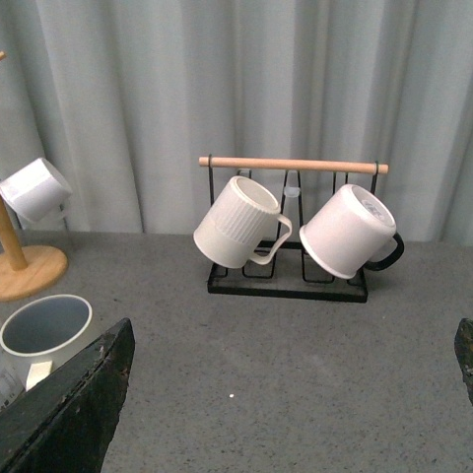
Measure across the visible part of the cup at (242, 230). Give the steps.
Actual size ≈ 11.6 cm
Opposite edges: (219, 264), (270, 192)
Apparent size = √((270 - 219)² + (264 - 192)²) = 88 px
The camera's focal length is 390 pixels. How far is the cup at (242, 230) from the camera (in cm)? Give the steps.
Distance from the camera = focal length · actual size / apparent size = 390 · 11.6 / 88 = 51.4 cm
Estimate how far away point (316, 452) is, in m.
0.360
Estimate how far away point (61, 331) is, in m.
0.413
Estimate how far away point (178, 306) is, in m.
0.538
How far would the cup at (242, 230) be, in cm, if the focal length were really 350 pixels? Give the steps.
Distance from the camera = focal length · actual size / apparent size = 350 · 11.6 / 88 = 46.1 cm
